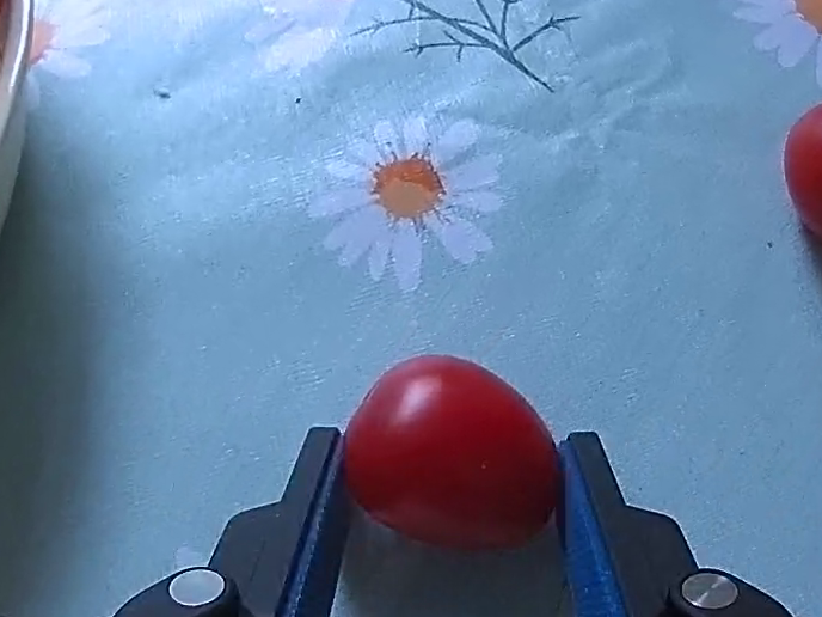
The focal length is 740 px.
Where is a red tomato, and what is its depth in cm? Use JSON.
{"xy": [449, 457], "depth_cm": 10.4}
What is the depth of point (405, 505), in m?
0.104
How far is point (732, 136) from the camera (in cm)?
15.9
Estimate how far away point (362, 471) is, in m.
0.107
